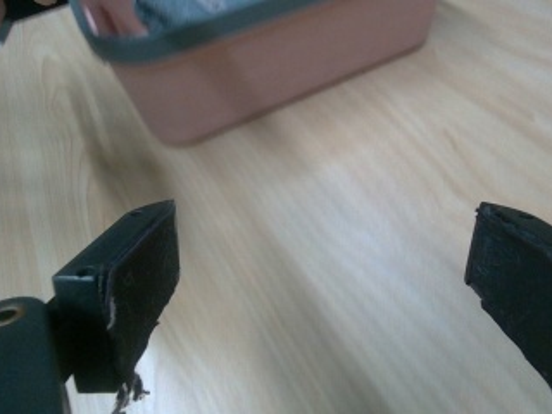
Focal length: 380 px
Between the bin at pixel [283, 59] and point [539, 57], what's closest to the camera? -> the bin at pixel [283, 59]
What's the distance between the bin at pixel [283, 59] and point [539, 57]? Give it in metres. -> 0.211 m
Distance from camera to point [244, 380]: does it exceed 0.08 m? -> yes
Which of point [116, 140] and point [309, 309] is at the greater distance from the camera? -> point [116, 140]
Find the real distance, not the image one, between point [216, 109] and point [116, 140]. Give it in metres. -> 0.084 m
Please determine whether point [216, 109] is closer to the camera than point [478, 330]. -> no
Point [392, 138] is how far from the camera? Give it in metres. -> 0.258 m
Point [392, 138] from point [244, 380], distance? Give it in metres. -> 0.180 m
